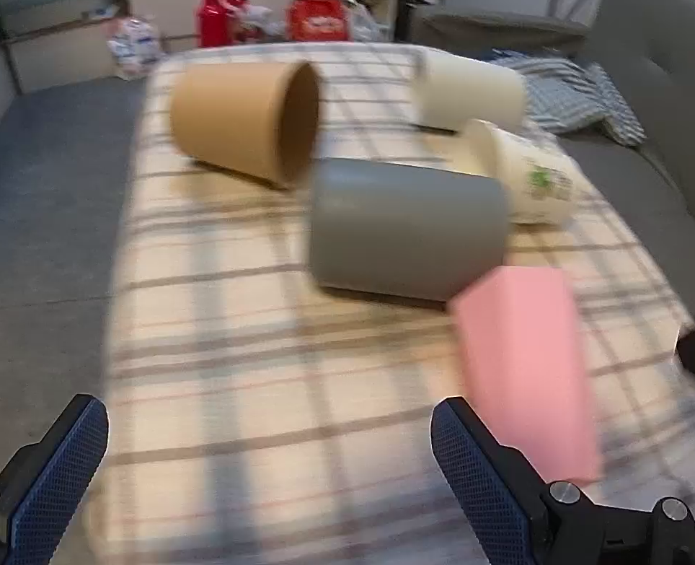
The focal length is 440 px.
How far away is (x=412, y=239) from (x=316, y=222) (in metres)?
0.05

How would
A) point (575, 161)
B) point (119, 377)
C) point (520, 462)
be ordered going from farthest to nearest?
point (575, 161) → point (119, 377) → point (520, 462)

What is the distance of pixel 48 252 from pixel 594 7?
172.3cm

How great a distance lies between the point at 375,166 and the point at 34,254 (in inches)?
40.24

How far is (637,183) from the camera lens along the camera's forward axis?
79.9 centimetres

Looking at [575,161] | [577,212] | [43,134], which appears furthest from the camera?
[43,134]

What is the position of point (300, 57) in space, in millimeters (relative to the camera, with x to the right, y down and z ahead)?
(-46, -265, 473)

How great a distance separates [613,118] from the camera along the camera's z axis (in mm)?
906

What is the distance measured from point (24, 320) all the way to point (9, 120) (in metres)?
1.10

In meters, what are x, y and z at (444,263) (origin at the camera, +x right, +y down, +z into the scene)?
(0.048, -0.009, 0.213)

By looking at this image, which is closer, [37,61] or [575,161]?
[575,161]

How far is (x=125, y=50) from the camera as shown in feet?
4.73

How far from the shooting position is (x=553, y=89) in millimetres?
907

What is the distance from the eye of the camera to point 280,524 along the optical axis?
0.16 metres

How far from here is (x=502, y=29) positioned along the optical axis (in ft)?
3.32

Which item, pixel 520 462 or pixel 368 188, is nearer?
pixel 520 462

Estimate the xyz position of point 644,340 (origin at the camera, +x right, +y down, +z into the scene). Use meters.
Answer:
(0.209, 0.039, 0.255)

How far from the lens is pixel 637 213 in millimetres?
725

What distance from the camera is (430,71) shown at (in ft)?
1.10

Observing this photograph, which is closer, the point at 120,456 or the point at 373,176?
the point at 120,456

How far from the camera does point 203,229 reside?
26.8cm

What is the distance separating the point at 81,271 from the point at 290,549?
36.97 inches

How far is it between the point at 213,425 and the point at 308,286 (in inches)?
3.75
